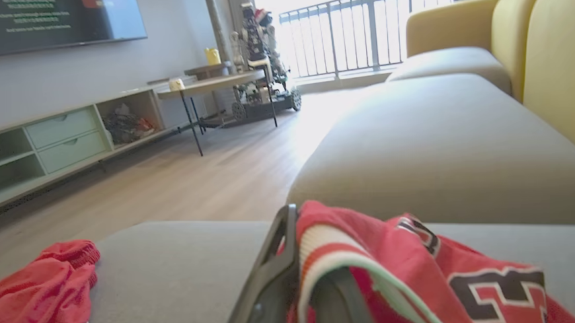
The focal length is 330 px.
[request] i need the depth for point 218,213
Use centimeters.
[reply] 140.3 cm
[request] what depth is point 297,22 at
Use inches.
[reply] 162.8 in
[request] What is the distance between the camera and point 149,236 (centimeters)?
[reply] 50.8 cm
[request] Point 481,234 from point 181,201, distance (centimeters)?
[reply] 147.6 cm
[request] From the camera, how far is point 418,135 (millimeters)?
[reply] 745 mm
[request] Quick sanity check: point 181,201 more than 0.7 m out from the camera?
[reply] yes
